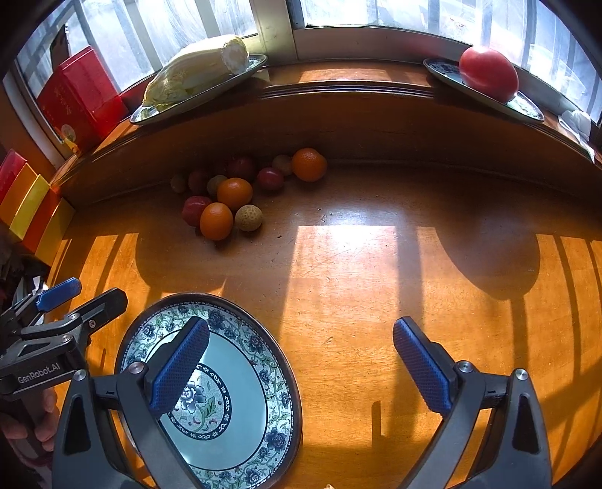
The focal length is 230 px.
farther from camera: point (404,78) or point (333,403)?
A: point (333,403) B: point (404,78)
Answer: B
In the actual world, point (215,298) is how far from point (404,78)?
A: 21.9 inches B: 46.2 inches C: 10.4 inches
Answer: C
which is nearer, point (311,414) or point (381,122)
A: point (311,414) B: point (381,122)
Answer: A
